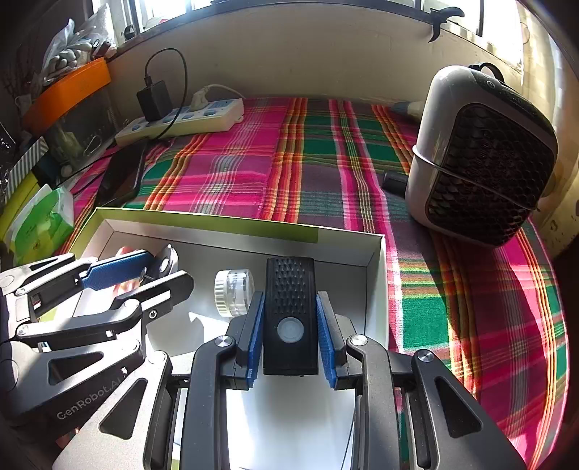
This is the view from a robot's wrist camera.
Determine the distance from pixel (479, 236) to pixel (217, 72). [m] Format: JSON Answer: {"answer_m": 0.471}
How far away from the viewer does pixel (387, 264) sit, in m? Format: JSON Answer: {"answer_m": 0.145}
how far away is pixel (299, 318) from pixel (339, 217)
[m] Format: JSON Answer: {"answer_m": 0.095}
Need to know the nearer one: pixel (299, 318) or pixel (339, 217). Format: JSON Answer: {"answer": "pixel (299, 318)"}
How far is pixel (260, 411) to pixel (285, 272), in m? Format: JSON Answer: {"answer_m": 0.081}
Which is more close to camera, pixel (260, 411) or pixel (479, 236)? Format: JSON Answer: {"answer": "pixel (260, 411)"}
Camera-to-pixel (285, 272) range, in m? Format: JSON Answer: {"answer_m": 0.120}
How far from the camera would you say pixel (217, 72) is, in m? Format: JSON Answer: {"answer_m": 0.318}
